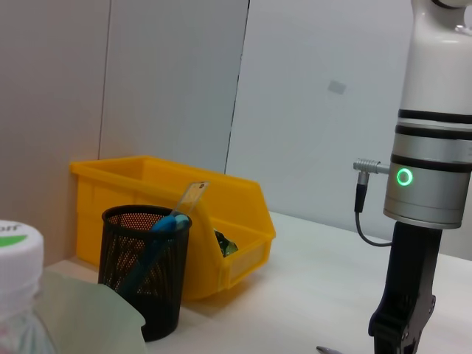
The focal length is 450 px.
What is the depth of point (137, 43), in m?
0.597
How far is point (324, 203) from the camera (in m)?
0.895
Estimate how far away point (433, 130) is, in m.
0.307
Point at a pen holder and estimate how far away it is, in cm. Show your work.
Position in the image: (141, 259)
Edges: (100, 267), (183, 278)
Size in the image = √((183 − 100)² + (278 − 267)²) = 84 px
Actual size ≈ 7.6 cm
Depth = focal length × actual size ÷ size in the image = 450 × 7.6 ÷ 84 = 40.7 cm
